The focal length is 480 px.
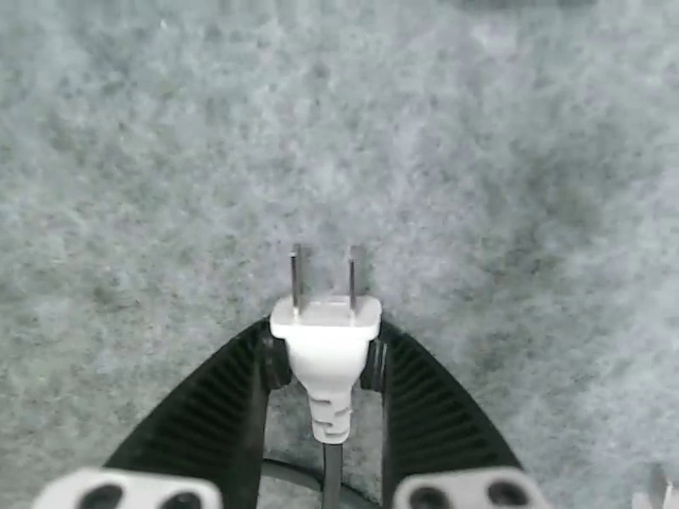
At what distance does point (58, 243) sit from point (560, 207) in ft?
0.37

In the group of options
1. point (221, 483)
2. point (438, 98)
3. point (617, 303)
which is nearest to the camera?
point (221, 483)

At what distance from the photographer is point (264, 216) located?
10.6cm

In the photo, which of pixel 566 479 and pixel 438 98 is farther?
pixel 566 479

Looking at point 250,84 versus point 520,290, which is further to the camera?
point 520,290

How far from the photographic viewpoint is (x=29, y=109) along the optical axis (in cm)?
9.5

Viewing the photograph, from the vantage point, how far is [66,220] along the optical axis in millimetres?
105

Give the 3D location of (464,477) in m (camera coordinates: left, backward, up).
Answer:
(-0.018, -0.073, -0.034)

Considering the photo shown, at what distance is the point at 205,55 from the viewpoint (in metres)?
0.09

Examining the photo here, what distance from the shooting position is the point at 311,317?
0.11m

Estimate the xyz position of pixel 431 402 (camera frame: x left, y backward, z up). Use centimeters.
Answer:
(-1.6, -9.5, -2.9)

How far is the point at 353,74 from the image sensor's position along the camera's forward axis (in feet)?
0.31

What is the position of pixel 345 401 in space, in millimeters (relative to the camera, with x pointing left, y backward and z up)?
(1, -119, -36)

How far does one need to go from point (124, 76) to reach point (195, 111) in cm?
1.4

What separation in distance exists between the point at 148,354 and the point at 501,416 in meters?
0.10

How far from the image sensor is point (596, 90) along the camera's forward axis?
0.10 meters

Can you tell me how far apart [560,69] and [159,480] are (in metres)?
0.10

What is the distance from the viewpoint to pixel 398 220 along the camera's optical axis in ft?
0.35

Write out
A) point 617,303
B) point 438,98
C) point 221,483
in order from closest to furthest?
point 221,483 → point 438,98 → point 617,303

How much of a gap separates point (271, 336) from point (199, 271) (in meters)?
0.02

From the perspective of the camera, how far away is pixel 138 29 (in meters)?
0.09

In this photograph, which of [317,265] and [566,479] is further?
[566,479]

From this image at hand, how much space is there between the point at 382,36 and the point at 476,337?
74 mm
